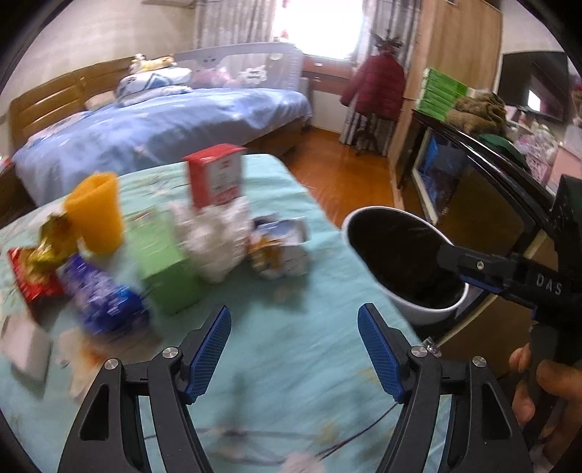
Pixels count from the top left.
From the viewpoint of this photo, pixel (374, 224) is 0.32 metres away.
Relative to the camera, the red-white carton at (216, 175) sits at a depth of 0.16 metres.
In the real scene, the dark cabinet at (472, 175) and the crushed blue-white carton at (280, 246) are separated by 0.58 metres, point to point.
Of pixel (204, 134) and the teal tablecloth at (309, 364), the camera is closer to the teal tablecloth at (309, 364).
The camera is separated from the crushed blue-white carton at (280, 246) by 0.15 metres.
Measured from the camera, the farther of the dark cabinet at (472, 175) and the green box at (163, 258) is the dark cabinet.
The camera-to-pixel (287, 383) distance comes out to 0.12 metres.
